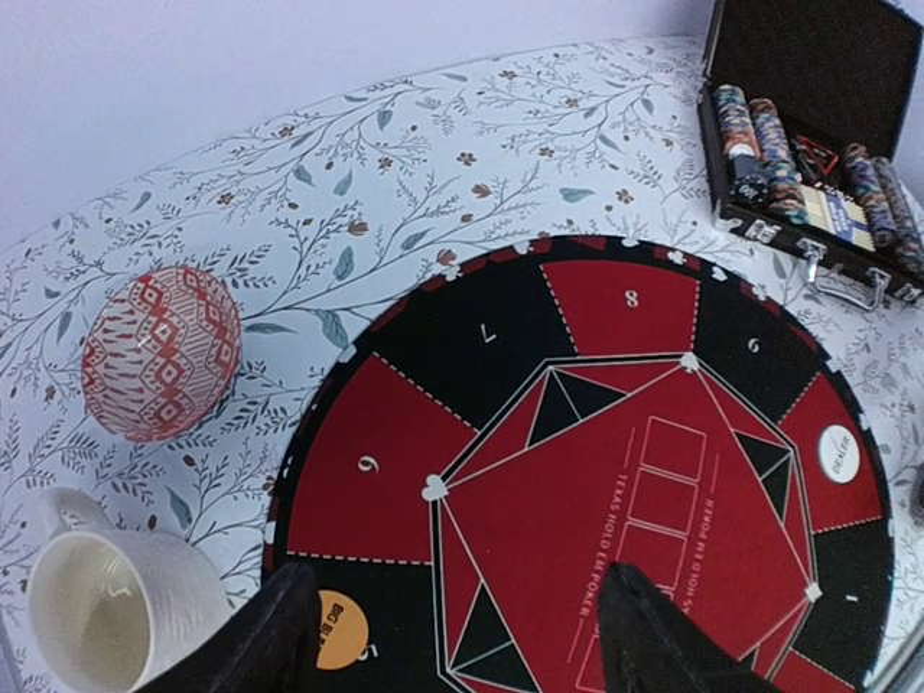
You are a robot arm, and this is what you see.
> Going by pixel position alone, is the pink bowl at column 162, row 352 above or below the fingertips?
above
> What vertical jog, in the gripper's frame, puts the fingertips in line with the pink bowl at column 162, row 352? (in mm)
51 mm down
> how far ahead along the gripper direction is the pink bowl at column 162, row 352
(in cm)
20.8 cm
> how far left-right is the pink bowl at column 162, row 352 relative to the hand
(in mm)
209 mm to the left
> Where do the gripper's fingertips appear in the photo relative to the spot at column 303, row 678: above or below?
above
